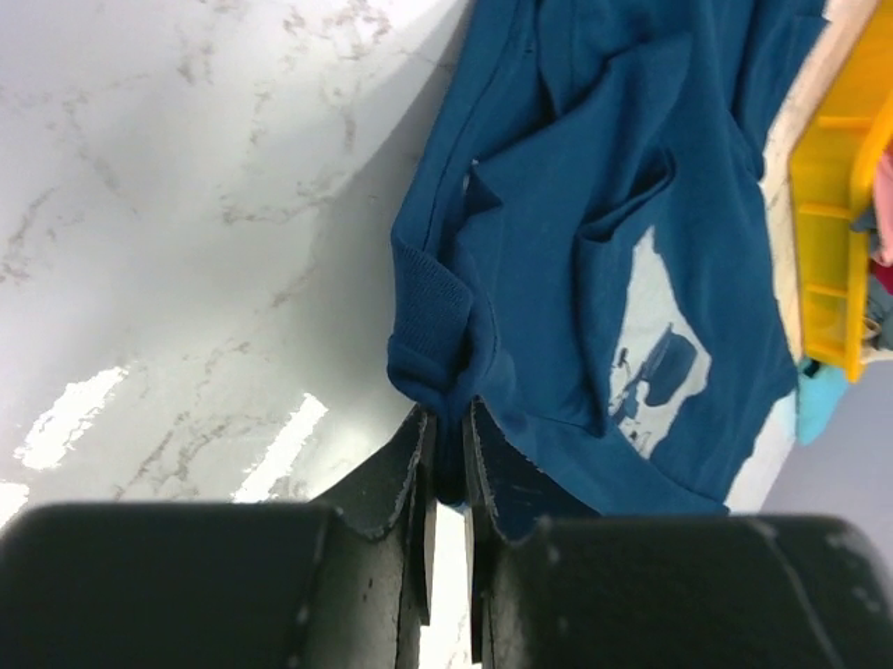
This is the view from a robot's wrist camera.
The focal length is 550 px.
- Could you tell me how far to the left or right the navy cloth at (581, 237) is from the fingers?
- right by 6.4 centimeters
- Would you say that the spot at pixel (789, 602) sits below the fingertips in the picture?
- yes
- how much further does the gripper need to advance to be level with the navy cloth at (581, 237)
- 12.6 centimeters
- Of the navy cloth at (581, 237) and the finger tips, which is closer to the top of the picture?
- the navy cloth at (581, 237)
